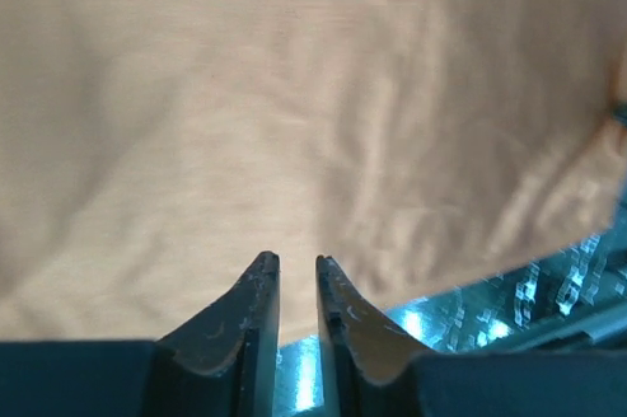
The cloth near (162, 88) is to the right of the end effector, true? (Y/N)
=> N.
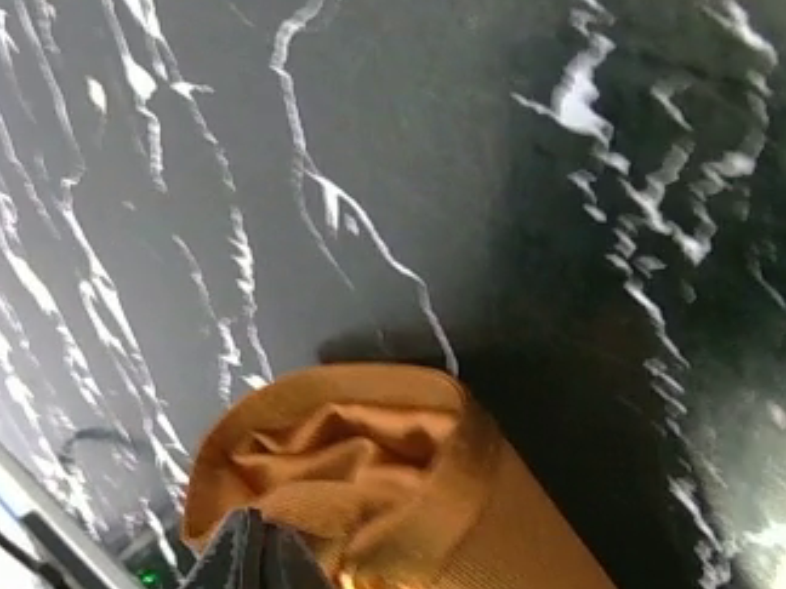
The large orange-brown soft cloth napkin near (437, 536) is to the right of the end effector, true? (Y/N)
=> Y.
